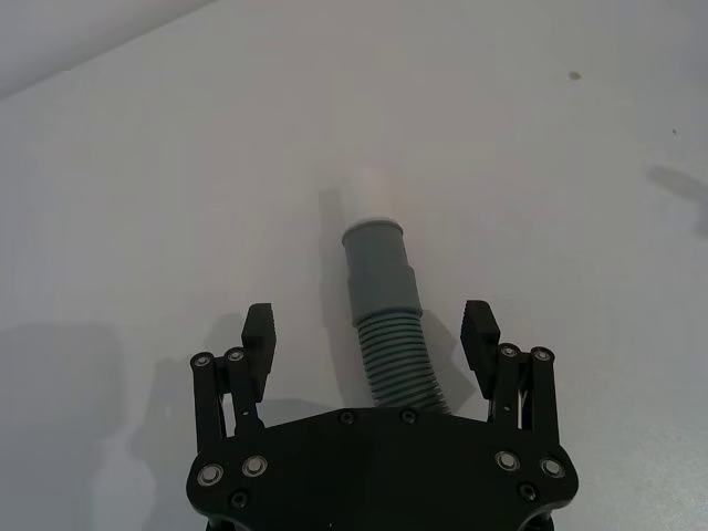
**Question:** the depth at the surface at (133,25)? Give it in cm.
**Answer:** 24.0 centimetres.

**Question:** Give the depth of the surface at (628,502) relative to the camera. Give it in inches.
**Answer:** 6.0 inches.

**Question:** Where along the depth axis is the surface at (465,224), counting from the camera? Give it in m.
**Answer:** 0.195 metres.

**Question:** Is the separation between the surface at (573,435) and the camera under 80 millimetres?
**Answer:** No.

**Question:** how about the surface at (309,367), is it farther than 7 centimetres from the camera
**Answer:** Yes.

